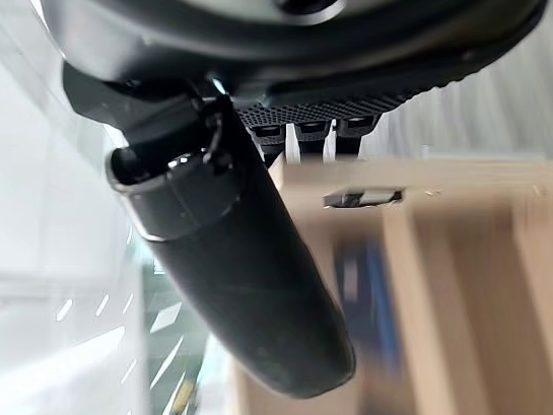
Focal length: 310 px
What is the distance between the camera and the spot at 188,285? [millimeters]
Roughly 70 mm
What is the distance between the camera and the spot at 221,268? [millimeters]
Roughly 68 mm
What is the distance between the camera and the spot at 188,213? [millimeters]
Roughly 62 mm
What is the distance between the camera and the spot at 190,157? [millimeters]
Roughly 62 mm
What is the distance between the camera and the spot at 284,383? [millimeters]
Roughly 82 mm
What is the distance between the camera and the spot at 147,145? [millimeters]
Roughly 61 mm
